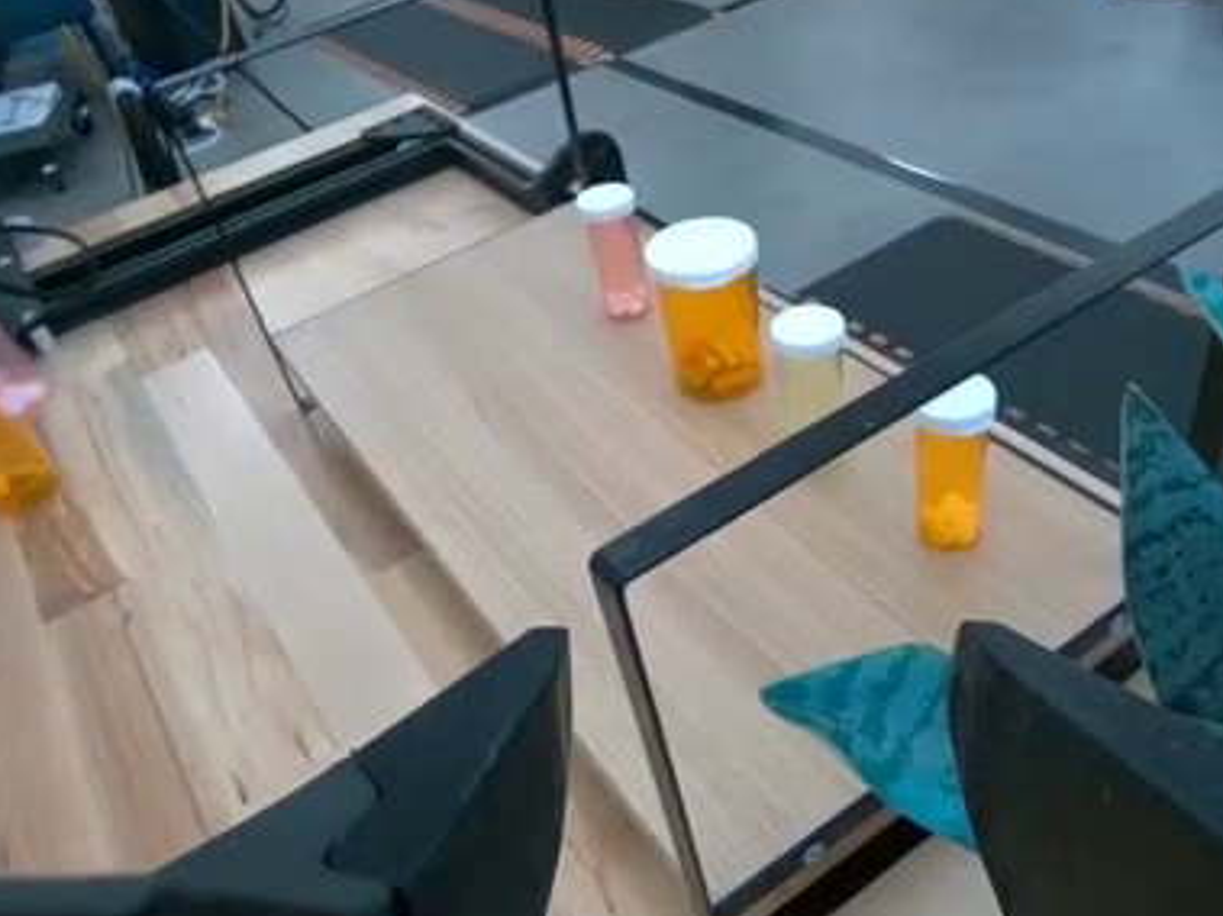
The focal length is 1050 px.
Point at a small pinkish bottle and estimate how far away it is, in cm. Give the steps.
Pixel: (608, 198)
Endpoints: (603, 184), (625, 317)
Apparent size = √((625 − 603)² + (317 − 184)²) = 135 px
True size ≈ 6.3 cm
Depth = focal length × true size ÷ apparent size = 1050 × 6.3 ÷ 135 = 49.0 cm
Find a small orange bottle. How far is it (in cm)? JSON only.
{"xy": [953, 443], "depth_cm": 34.3}
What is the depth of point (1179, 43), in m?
2.849
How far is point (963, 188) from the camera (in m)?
2.431
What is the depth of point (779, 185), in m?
2.595
